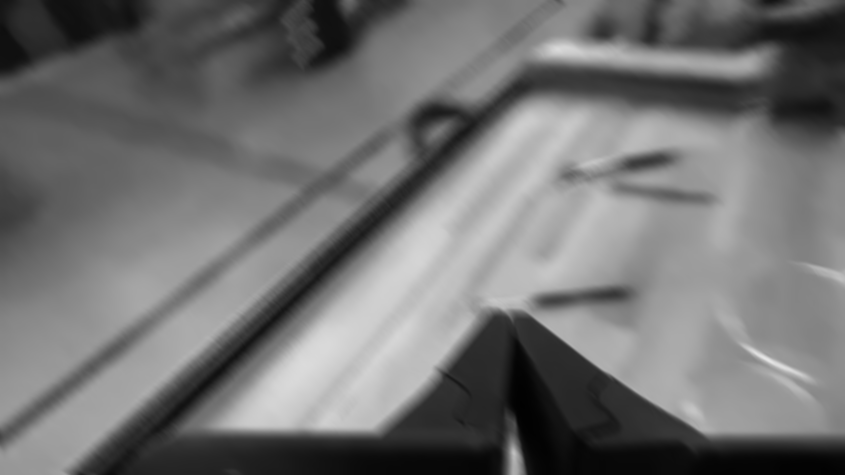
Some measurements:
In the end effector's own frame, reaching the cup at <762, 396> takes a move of 18.4 cm right, 14.3 cm down and 17.2 cm forward.
